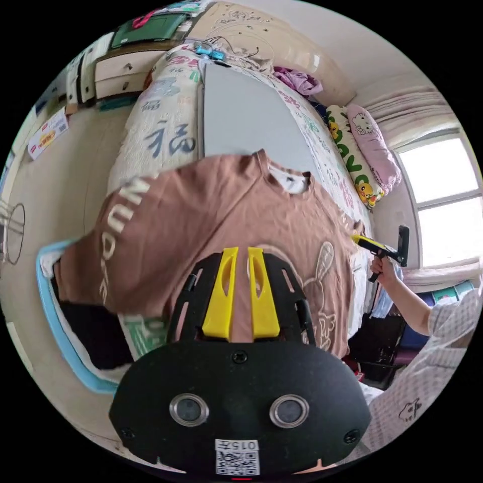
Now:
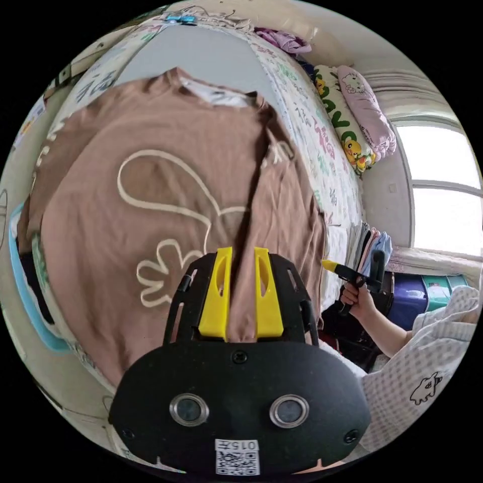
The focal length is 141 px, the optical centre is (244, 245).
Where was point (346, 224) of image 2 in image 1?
[365, 263]
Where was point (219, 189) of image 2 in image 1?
[302, 269]
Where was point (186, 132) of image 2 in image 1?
[281, 226]
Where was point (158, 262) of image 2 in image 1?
hidden
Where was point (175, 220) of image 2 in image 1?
hidden
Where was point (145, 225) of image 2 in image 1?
hidden
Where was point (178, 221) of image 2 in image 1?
hidden
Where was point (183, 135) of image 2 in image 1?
[280, 228]
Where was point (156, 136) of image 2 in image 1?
[264, 230]
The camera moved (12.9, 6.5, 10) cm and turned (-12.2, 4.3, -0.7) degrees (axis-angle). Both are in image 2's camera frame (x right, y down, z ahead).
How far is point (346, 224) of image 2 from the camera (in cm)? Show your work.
In image 1: (365, 263)
Lens distortion: too large to triangulate
Depth ≈ 54.8 cm
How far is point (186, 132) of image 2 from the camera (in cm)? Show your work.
In image 1: (281, 226)
Lens distortion: too large to triangulate
Depth ≈ 14.5 cm
